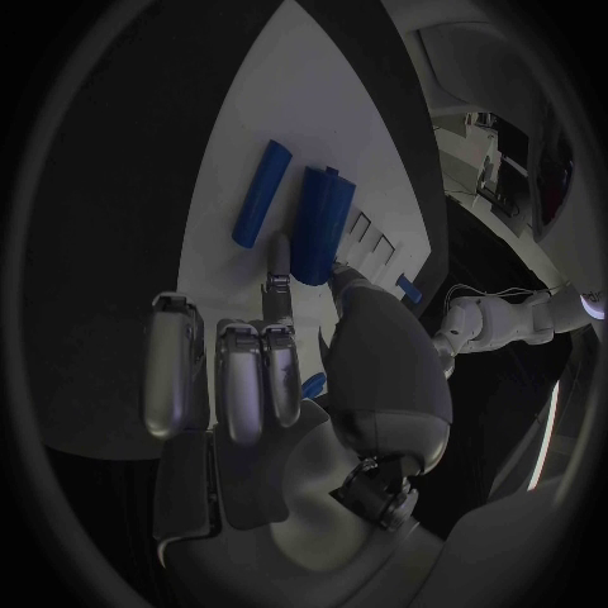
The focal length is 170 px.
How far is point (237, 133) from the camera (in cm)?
7.0
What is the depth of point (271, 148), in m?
0.074
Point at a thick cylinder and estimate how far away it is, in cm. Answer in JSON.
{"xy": [319, 227], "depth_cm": 10.0}
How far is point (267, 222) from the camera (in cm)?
10.9
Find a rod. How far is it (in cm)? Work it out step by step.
Position in the image: (260, 191)
Opposite edges: (238, 245), (281, 146)
Size in pixels = sqrt((281 - 238)**2 + (245 - 146)**2) = 108 px
True size ~ 5.0 cm
Depth = focal length * true size / size in pixels = 170 * 5.0 / 108 = 7.9 cm
